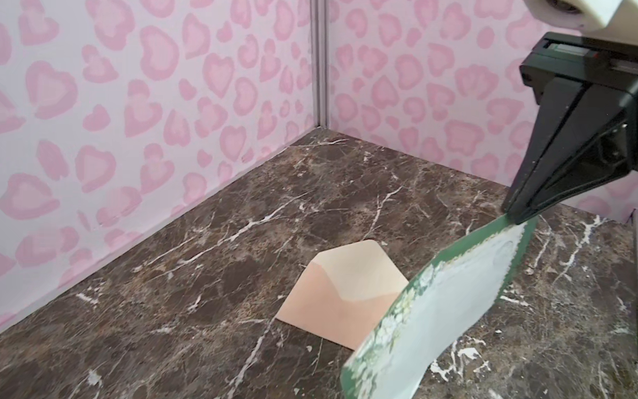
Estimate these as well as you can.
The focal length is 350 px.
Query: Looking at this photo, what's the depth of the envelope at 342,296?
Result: 0.492 meters
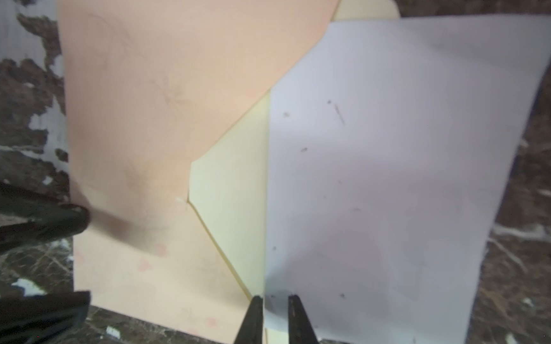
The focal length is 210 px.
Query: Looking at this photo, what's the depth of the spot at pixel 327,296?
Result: 0.100 meters
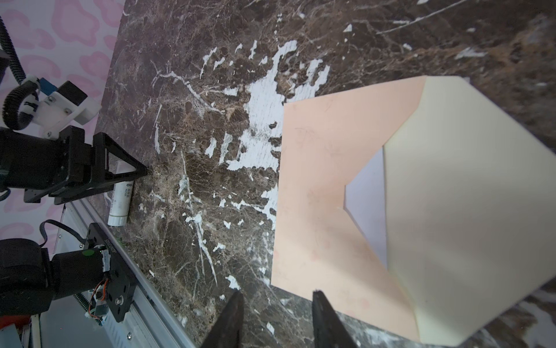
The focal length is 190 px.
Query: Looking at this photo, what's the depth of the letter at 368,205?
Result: 0.144 meters
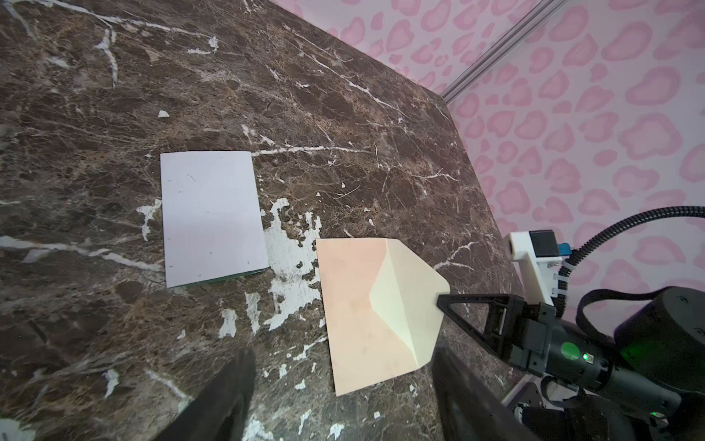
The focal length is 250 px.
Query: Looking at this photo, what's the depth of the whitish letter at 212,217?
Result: 0.242 meters
